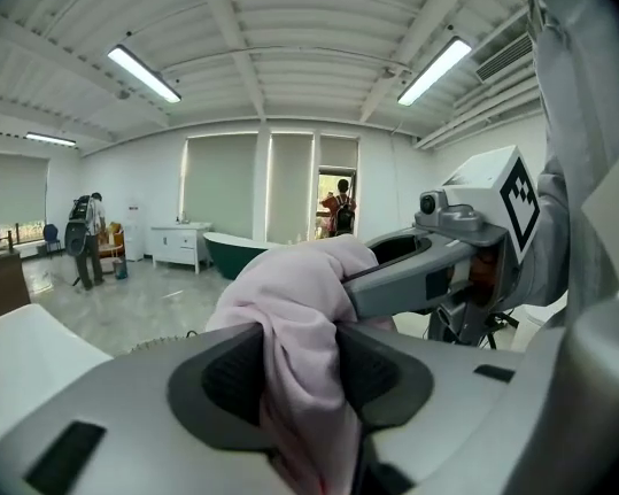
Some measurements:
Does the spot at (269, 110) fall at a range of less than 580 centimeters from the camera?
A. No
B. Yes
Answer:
B
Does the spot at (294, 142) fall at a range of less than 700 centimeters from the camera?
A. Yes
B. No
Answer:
A
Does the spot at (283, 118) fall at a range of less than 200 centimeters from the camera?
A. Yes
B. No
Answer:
B
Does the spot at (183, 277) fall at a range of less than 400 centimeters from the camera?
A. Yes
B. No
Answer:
A
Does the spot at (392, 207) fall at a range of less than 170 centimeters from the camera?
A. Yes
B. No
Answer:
B
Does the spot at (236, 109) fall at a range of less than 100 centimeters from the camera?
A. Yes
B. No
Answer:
B
